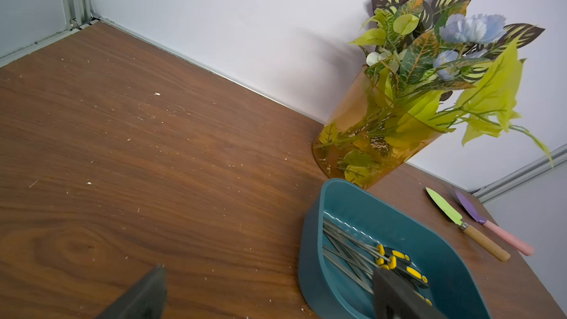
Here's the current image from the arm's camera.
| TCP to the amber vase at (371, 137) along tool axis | 10.3 in |
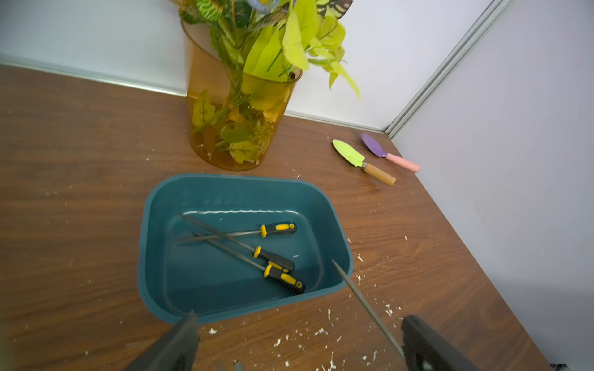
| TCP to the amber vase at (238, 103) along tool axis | 10.3 in |
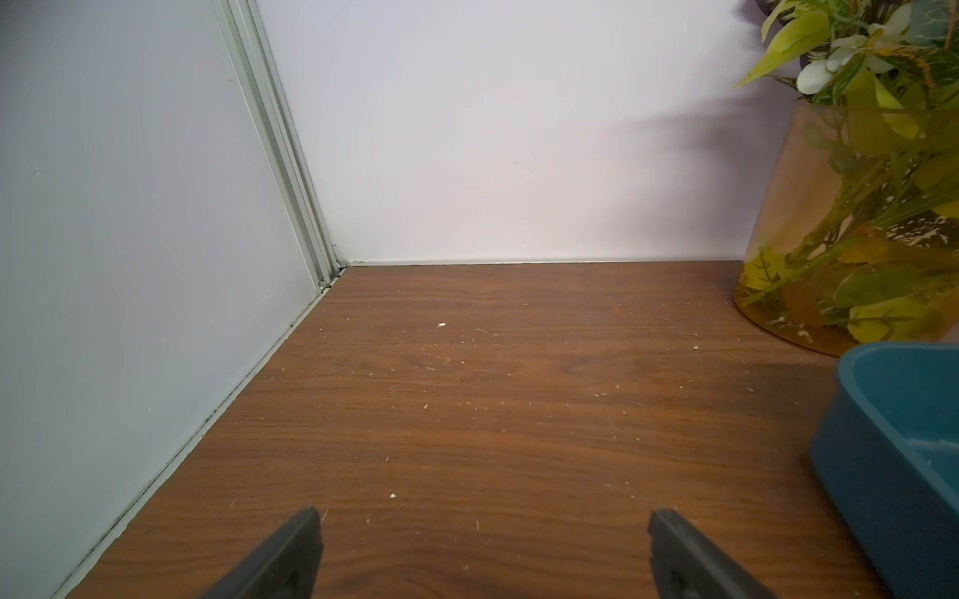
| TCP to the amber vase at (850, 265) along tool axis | 7.6 in |
